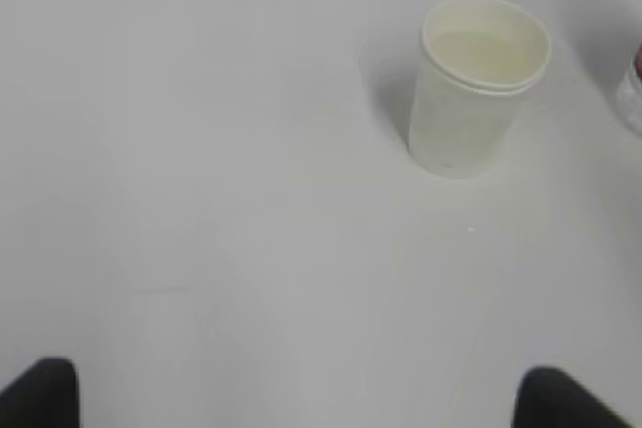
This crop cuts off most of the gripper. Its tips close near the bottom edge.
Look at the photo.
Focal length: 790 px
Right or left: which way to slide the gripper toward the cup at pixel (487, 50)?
right
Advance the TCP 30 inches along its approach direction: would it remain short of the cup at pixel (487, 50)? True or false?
false
